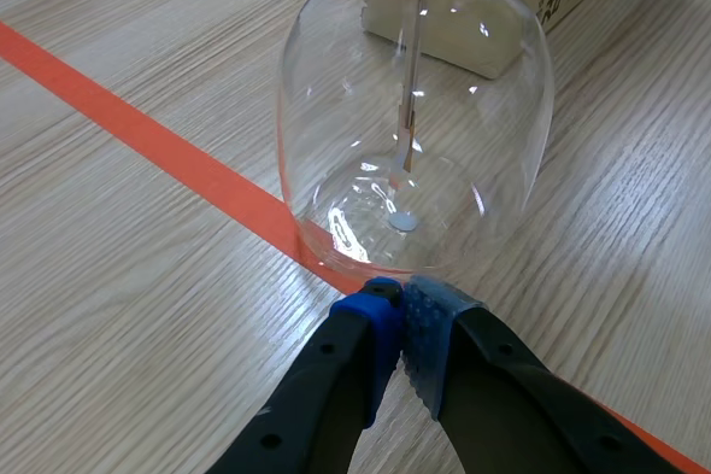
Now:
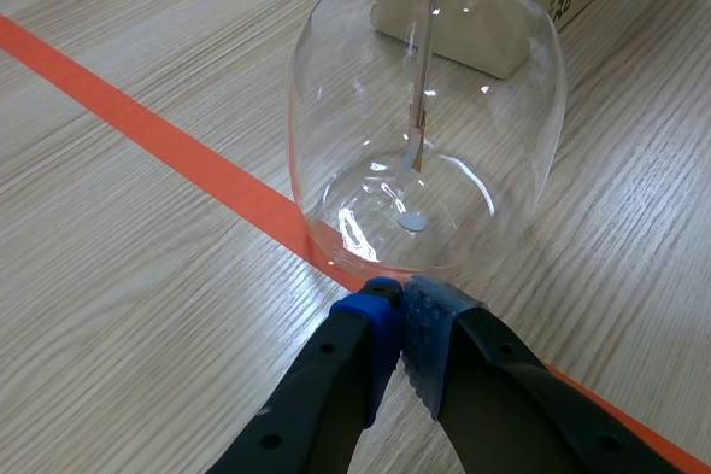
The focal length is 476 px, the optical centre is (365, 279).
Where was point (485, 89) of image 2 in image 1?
[473, 90]
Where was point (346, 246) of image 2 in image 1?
[336, 247]
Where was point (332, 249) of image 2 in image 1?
[322, 249]
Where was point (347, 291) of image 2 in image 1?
[338, 291]
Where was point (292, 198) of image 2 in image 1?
[282, 199]
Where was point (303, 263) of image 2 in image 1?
[293, 264]
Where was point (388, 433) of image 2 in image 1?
[379, 434]
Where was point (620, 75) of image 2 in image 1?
[608, 75]
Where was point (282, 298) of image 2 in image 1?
[272, 299]
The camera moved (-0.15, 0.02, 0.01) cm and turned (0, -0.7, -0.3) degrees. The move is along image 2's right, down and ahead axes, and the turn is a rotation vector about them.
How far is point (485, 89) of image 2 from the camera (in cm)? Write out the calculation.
Same point in image 1: (473, 90)
Lens distortion: small
Without the rotation = (473, 90) rotated by (0, 0.7, 0.3) degrees = (480, 90)
Shift in x = 480 - 485 = -5 px, too small to triangulate
Depth: about 24.7 cm
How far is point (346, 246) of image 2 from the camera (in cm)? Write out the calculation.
Same point in image 1: (336, 247)
Lens distortion: small
Without the rotation = (336, 247) rotated by (0, 0.7, 0.3) degrees = (342, 247)
Shift in x = 342 - 346 = -4 px, too small to triangulate
Depth: about 19.3 cm
